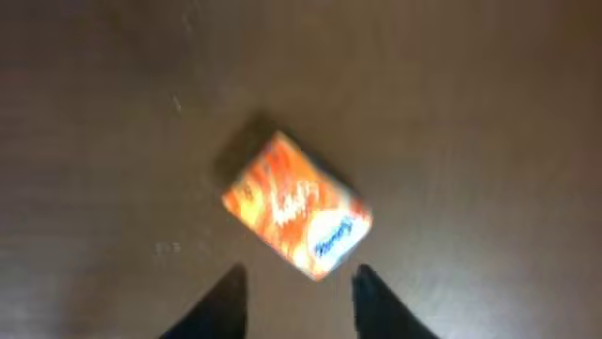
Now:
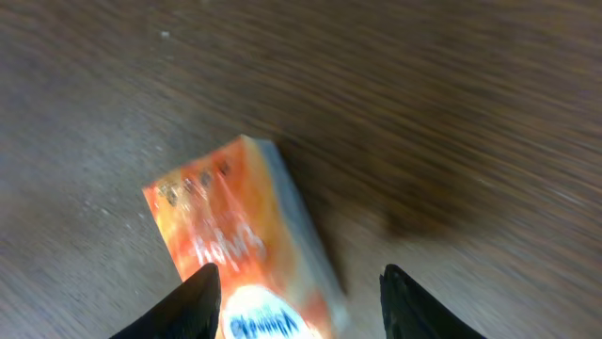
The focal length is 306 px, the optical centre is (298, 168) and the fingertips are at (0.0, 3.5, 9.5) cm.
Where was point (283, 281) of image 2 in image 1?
[335, 202]
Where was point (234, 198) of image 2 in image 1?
[288, 172]
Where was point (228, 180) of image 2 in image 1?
[280, 164]
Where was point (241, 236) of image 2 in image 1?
[300, 194]
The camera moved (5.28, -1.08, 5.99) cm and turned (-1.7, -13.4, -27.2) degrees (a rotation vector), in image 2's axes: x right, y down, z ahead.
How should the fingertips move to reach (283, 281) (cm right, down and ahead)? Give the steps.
Match in image 1: (335, 202)
Lens distortion: small
Corrected for the turn = (335, 202) rotated by (1.7, 13.4, 27.2) degrees = (389, 226)
Disparity in x = 389 − 283 = 106 px
Pixels from centre = 389 − 298 = 91 px
Depth = (focal length × move right − pixels from centre × move ahead) / disparity = (306 × 5.28 − 91 × 5.99) / 106 = (1615.68 − 545.09) / 106 = 1070.59 / 106 = 10.1 cm
Right of the camera = (x − centre x) × depth / focal length = (283 − 298) × 10.1 / 306 = -0.5 cm
Down from the camera = (y − centre y) × depth / focal length = (281 − 168) × 10.1 / 306 = 3.7 cm
From the fingertips = (right, down, depth) − fingertips = (-0.5, 3.7, 10.1) − (0.0, 3.5, 9.5) = (-0.5, 0.2, 0.6) cm
Is that point where the fingertips would close? maybe
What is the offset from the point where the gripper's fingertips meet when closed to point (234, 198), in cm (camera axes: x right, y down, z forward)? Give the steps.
Match in image 1: (288, 172)
Lens distortion: small
Corrected for the turn = (288, 172) rotated by (1.7, 13.4, 27.2) degrees = (359, 175)
Disparity in x = 359 − 234 = 125 px
Pixels from centre = 359 − 298 = 61 px
Depth = (focal length × move right − pixels from centre × move ahead) / disparity = (306 × 5.28 − 61 × 5.99) / 125 = (1615.68 − 365.39) / 125 = 1250.29 / 125 = 10.0 cm
Right of the camera = (x − centre x) × depth / focal length = (234 − 298) × 10.0 / 306 = -2.1 cm
Down from the camera = (y − centre y) × depth / focal length = (198 − 168) × 10.0 / 306 = 1.0 cm
From the fingertips = (right, down, depth) − fingertips = (-2.1, 1.0, 10.0) − (0.0, 3.5, 9.5) = (-2.1, -2.5, 0.5) cm
Is that point where the fingertips would close? no
